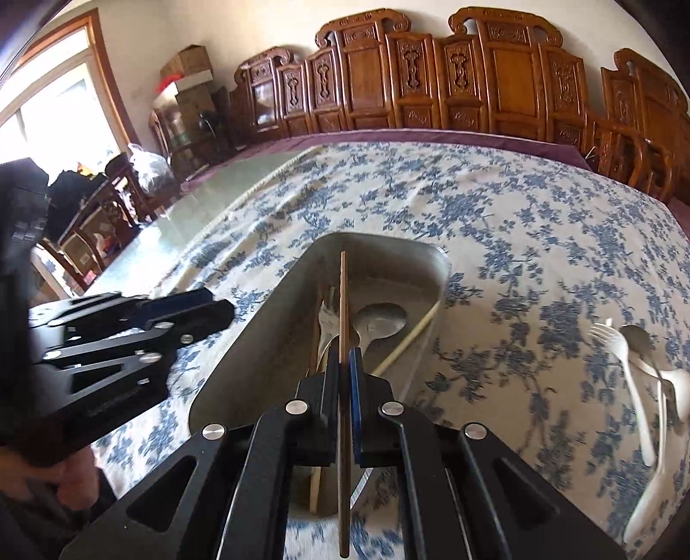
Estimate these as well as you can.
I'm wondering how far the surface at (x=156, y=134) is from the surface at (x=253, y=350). 2.1 m
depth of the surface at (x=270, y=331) 0.2 m
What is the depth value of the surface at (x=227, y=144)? 1.5 m
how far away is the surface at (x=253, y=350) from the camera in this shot 0.2 m
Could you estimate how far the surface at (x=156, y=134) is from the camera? 1.3 m
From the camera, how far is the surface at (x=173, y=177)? 1.3 m
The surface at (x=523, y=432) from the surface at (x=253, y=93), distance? 2.0 m
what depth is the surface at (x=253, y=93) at 1.3 m
